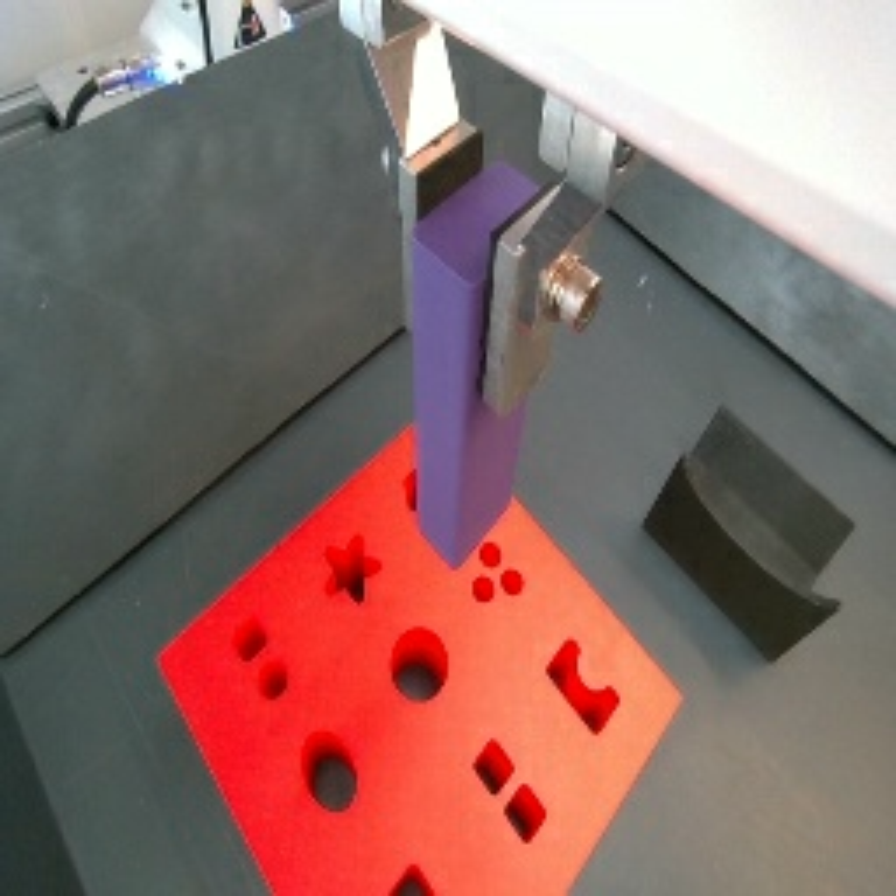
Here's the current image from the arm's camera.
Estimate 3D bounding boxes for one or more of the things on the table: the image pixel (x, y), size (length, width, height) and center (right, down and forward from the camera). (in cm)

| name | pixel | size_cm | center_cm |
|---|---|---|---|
| black curved block | [754, 533] | [11.8, 10.8, 6.4] | [23.7, 4.1, 42.7] |

